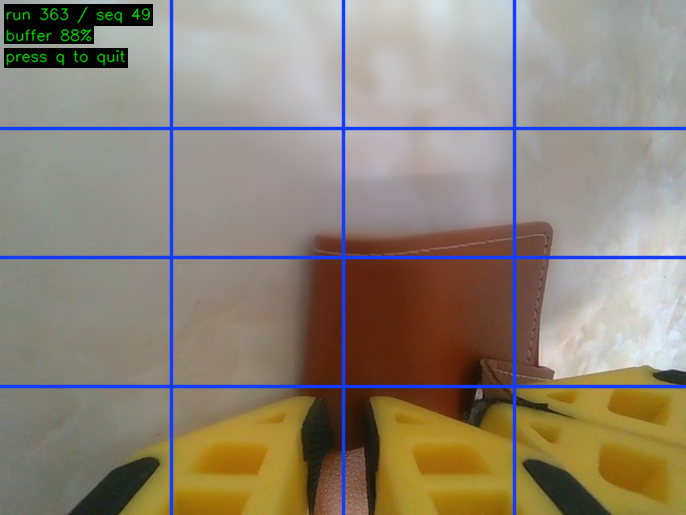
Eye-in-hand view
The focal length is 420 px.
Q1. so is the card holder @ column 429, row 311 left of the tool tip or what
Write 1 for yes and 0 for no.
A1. 0

